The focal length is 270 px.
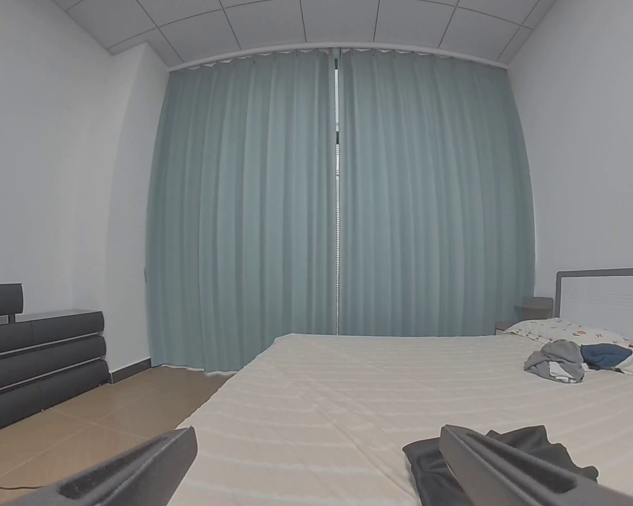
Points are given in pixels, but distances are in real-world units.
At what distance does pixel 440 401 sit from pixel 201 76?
3.112 metres

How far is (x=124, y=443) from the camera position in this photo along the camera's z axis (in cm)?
84.2

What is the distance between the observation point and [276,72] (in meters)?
2.241

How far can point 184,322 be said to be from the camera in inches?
80.46

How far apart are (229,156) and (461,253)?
2009mm

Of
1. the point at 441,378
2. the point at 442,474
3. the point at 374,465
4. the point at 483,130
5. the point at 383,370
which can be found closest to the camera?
the point at 442,474

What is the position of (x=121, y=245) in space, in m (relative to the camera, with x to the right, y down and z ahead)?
(-1.527, -0.113, 1.824)

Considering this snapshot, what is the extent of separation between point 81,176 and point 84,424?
73.77 inches

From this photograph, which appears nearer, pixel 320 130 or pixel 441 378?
pixel 441 378

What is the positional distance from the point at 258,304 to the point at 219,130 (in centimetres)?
155.3

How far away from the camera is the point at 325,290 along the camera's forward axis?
6.411ft

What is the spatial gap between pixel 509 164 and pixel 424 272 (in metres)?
1.284

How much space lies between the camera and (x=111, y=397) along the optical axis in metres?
1.292

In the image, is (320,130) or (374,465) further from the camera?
(320,130)

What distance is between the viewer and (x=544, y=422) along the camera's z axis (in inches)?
16.79

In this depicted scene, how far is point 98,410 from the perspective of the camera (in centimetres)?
108.8

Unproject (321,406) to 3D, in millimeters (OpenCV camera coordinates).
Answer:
(13, 381, 590)

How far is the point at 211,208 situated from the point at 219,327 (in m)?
0.978

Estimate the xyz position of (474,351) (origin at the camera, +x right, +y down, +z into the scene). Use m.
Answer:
(0.817, 0.474, 1.174)

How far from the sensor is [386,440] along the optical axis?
0.435 m

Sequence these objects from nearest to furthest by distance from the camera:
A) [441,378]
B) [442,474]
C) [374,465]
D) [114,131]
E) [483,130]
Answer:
[442,474] → [374,465] → [441,378] → [114,131] → [483,130]

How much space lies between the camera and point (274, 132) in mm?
2156

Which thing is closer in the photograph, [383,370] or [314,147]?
[383,370]
